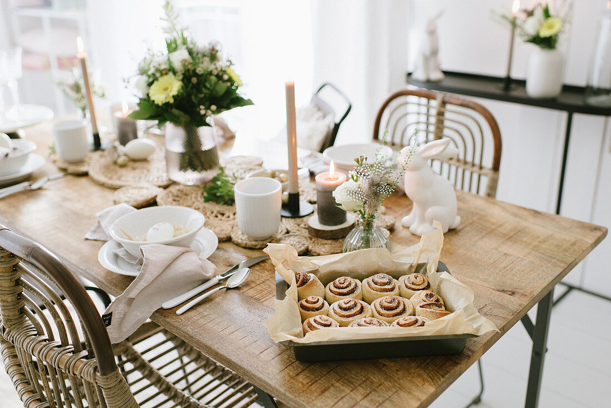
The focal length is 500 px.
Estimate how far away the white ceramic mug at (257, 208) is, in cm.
110.2
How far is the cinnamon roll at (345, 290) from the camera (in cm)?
84.1
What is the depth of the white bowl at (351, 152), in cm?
142.8
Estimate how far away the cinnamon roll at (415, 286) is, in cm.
83.2
